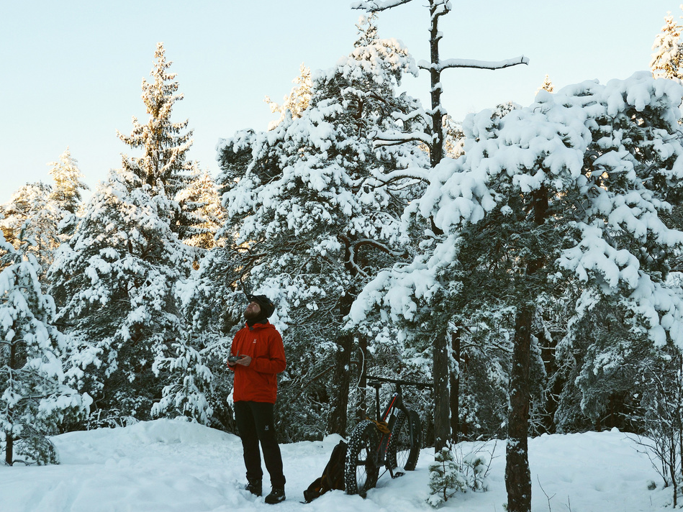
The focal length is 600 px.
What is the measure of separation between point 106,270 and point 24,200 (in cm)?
1470

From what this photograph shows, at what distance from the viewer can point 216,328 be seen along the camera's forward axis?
1659 cm

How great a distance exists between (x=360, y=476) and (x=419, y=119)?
6312 mm

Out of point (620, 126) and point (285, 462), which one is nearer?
point (620, 126)

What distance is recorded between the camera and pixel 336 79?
497 inches

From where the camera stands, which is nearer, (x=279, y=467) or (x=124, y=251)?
(x=279, y=467)

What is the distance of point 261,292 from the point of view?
11860 mm

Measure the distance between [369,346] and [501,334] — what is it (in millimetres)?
3047

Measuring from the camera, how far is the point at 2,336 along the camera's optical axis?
7796 mm

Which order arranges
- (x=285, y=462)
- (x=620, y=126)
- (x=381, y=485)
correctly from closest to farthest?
(x=620, y=126), (x=381, y=485), (x=285, y=462)

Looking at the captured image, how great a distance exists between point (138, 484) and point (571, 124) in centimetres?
500

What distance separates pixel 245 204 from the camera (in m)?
13.0

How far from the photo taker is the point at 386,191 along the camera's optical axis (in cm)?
1242

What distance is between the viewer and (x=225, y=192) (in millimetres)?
15905

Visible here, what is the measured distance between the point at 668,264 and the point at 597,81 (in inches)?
80.4

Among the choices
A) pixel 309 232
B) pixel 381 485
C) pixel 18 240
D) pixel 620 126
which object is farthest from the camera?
pixel 18 240

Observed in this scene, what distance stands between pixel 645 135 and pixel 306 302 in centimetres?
783

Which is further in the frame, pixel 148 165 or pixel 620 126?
pixel 148 165

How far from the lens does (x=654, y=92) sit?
5.26 metres

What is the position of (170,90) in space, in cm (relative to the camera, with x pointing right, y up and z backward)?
(-653, 633, -2286)

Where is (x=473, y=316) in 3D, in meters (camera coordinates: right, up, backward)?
(1.35, -0.61, -6.04)

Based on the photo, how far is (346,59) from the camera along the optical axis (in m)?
12.3

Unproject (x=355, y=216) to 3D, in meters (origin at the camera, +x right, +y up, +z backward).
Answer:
(0.29, 0.80, -12.12)
